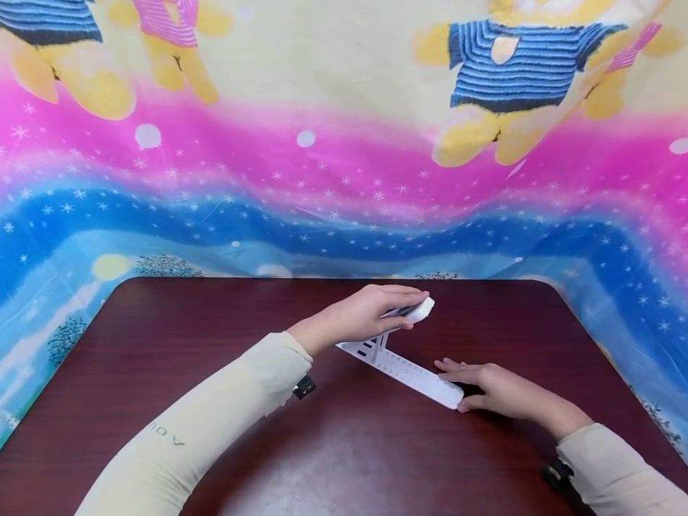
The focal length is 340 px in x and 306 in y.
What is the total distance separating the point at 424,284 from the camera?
2.715ft

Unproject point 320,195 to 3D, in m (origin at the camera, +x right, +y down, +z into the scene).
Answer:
(-0.040, -0.120, 0.575)

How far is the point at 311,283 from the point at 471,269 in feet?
1.231

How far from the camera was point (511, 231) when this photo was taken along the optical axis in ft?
2.348

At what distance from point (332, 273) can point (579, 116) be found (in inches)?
21.30

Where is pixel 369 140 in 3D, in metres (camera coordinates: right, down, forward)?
(0.037, -0.193, 0.497)

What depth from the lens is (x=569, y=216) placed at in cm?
66.5

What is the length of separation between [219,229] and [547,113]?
22.49 inches

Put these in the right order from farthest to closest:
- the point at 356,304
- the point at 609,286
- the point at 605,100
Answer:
the point at 609,286, the point at 605,100, the point at 356,304

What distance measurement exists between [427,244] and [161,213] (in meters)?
0.508

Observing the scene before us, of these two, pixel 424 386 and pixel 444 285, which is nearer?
pixel 424 386

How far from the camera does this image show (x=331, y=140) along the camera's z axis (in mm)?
506

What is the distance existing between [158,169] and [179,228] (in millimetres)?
132

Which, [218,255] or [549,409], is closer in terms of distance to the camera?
[549,409]

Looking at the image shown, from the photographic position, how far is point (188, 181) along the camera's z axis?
57.4 cm

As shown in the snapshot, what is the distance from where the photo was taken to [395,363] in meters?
0.611

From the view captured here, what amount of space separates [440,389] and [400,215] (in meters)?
0.339

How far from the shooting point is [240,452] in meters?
0.479

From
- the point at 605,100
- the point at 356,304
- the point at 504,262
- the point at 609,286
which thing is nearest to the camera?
the point at 356,304

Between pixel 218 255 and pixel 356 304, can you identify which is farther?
pixel 218 255

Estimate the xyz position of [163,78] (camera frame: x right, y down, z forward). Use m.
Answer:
(-0.256, -0.283, 0.466)

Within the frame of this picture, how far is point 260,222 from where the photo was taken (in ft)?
2.143

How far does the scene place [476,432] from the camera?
1.791ft
